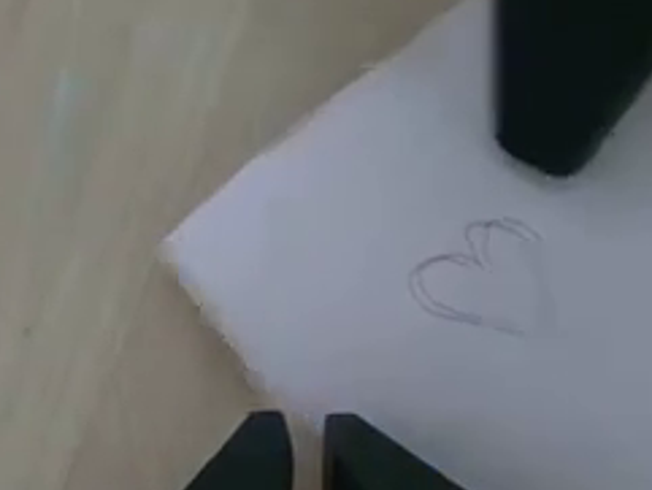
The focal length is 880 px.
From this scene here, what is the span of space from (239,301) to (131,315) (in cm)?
1.7

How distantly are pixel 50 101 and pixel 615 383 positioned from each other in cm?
9.3

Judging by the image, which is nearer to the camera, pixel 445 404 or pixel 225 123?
pixel 445 404

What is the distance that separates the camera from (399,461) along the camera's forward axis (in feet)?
0.295

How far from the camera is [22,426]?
11.5 cm

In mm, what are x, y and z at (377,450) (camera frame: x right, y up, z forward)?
(5, -22, 94)

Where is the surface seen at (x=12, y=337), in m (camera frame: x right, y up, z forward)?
(-0.045, -0.013, 0.120)

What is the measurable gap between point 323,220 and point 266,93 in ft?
0.094

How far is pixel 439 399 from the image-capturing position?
4.59 inches

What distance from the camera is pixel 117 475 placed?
0.115 meters

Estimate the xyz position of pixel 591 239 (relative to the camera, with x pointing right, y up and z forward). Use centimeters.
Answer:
(3.6, 0.1, 12.5)

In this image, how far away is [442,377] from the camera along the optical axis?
0.118m

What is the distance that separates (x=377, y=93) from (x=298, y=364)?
44 mm

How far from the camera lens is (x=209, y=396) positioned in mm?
121

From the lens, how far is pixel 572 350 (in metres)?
0.119

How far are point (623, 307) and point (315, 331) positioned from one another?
0.041 m

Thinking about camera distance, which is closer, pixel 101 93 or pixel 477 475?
pixel 477 475

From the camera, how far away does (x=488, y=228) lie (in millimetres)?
125

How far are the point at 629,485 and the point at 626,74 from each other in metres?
0.052

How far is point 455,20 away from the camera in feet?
0.469
